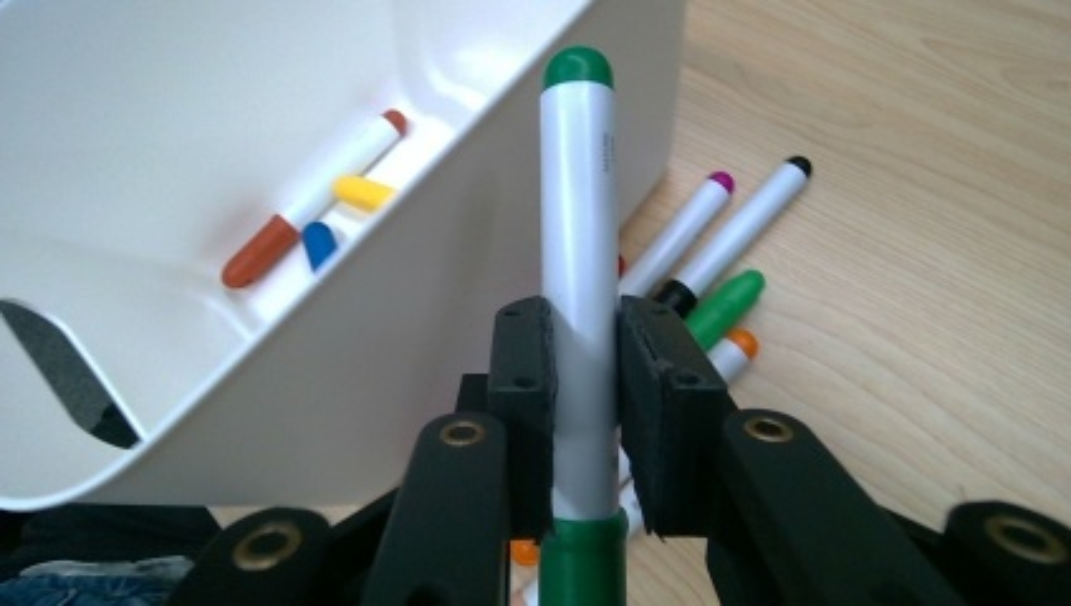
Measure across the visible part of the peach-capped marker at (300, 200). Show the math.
Actual span: about 13.1 cm
Endpoints: (222, 280), (393, 108)
Span in the image = sqrt((393 - 222)^2 + (280 - 108)^2) = 243 px
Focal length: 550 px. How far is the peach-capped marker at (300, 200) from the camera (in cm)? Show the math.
Distance from the camera = focal length * actual span / span in the image = 550 * 13.1 / 243 = 29.7 cm
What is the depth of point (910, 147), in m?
0.26
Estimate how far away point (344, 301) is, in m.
0.13
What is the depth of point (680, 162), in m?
0.28
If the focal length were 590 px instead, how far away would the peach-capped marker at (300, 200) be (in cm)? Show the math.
Distance from the camera = focal length * actual span / span in the image = 590 * 13.1 / 243 = 31.8 cm
